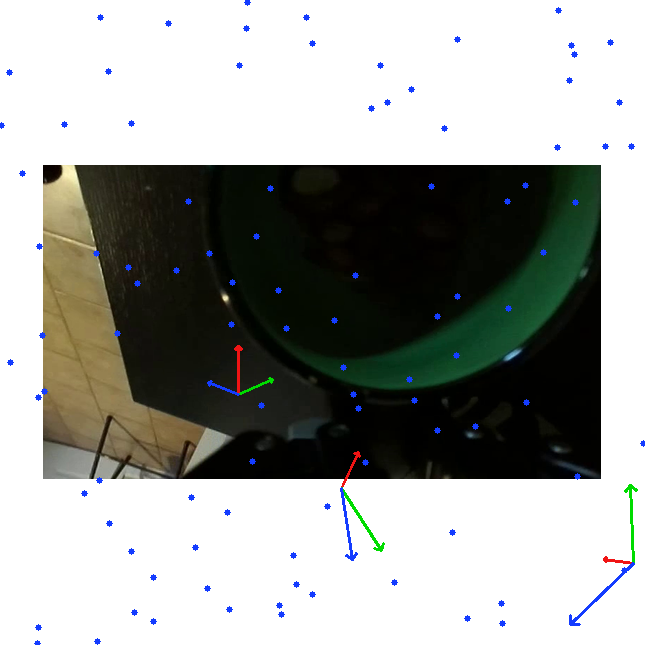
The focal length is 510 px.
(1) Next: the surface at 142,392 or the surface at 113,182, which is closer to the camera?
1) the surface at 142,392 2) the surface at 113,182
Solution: 2
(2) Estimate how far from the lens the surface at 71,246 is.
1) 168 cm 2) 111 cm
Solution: 1
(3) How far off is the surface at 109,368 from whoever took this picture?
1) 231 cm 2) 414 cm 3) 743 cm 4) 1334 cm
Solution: 1
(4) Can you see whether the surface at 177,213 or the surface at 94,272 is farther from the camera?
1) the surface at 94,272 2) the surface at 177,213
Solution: 1
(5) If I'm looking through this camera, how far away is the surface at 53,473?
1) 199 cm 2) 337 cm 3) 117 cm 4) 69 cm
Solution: 2
